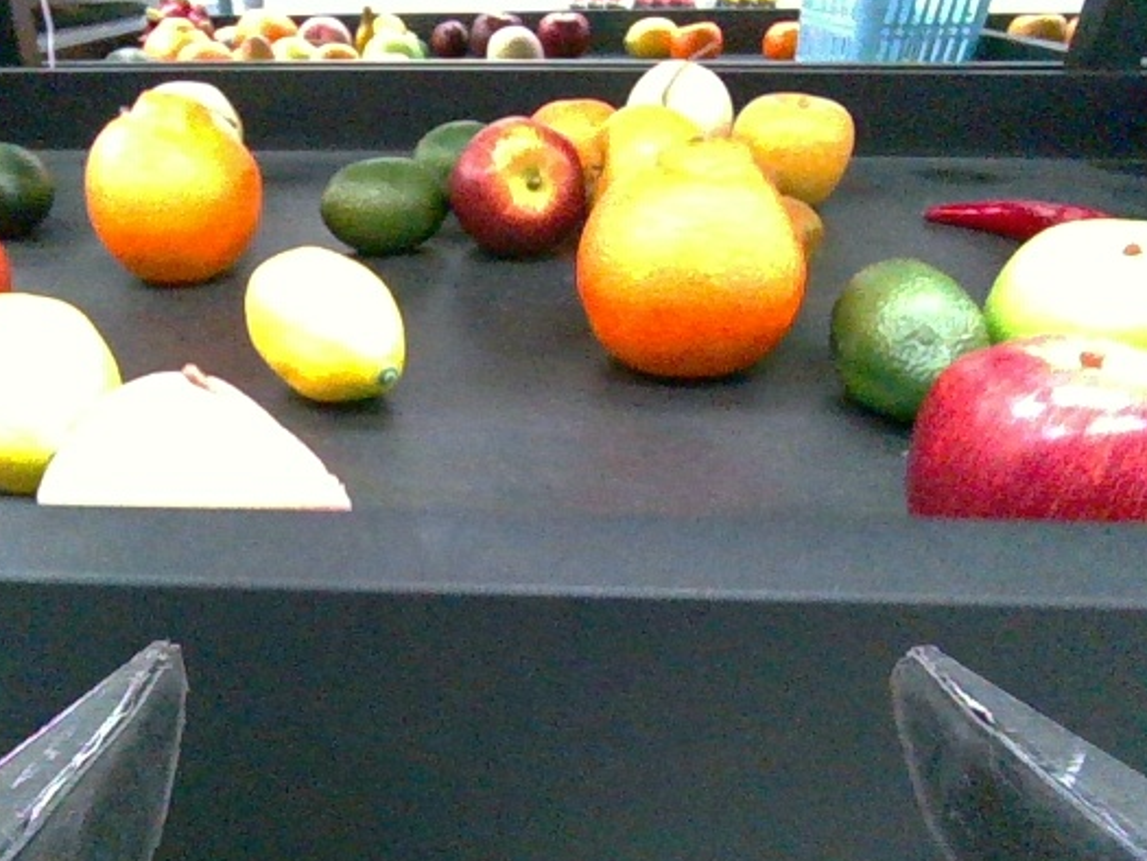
Q: Which piece, right or left, would the lemon land in if the picture were sliced top to bottom at a point between the rounder yellow fruit at (16, 385) and the lemon?
A: Right.
Q: If you stood behind the lens, would the rounder yellow fruit at (16, 385) be on your right compared to the lemon?
A: No.
